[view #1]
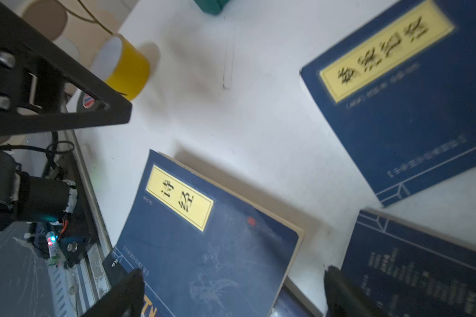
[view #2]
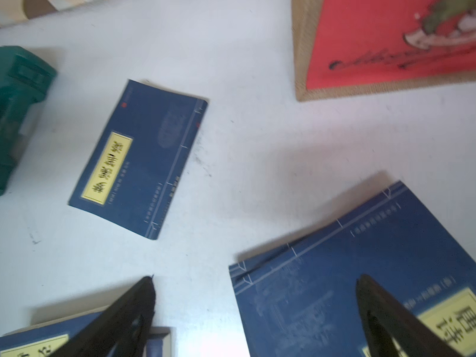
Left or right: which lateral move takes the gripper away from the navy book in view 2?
Left.

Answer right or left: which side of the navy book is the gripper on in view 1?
Left.

